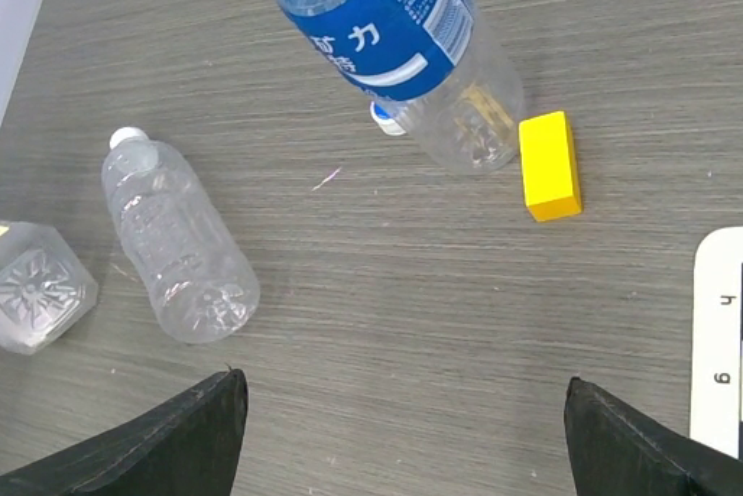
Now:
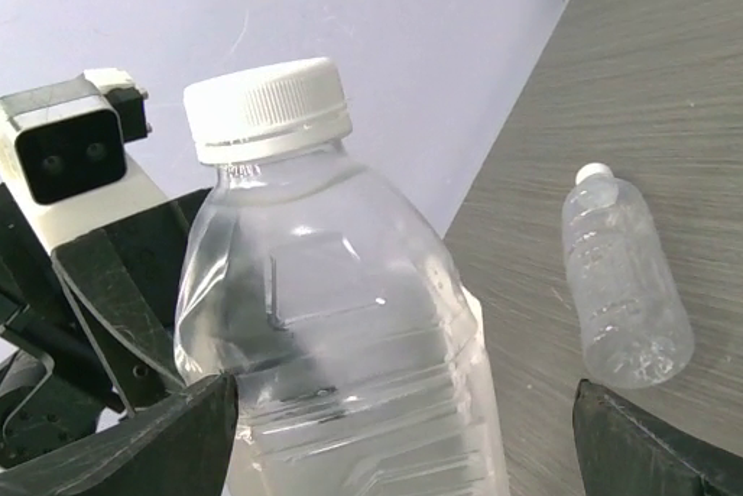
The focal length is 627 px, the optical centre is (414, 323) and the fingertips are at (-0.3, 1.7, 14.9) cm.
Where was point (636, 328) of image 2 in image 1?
[203, 281]
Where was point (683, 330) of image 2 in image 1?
[246, 275]
